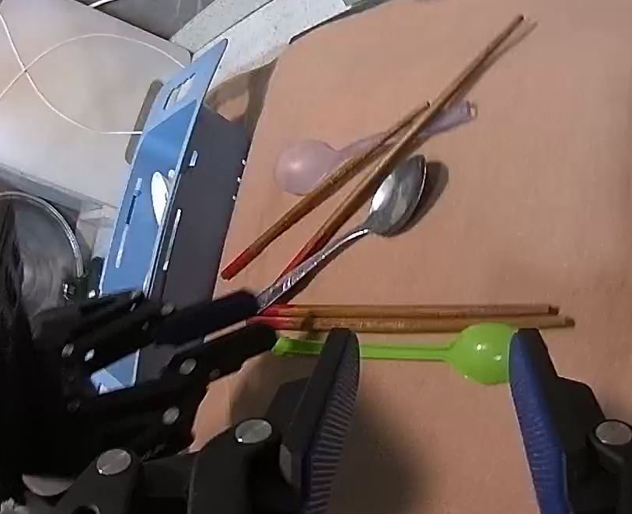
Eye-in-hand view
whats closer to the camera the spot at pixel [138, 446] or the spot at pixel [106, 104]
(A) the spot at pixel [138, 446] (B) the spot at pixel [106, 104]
A

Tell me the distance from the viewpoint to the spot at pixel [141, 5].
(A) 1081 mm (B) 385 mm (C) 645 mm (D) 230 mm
C

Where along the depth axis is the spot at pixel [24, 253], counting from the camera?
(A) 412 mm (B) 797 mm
B

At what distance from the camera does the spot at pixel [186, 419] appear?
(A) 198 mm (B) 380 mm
A

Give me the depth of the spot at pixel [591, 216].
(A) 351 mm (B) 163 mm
B

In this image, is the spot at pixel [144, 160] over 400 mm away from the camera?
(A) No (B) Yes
B

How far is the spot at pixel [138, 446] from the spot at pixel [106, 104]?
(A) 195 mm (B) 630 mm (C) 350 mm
B

